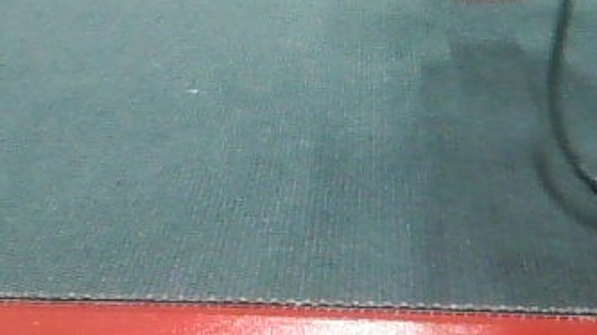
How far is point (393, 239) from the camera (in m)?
0.300
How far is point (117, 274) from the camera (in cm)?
28.6
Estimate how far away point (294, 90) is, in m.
0.408
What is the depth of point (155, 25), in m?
0.483
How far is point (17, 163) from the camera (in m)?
0.352
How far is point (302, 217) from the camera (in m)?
0.313
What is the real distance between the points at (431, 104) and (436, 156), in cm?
4.0
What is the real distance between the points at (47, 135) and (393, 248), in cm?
16.3
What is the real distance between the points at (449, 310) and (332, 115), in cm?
12.9
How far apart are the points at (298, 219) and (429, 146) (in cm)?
7.1
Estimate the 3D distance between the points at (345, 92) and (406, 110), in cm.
3.4
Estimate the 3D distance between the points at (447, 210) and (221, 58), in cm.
16.6
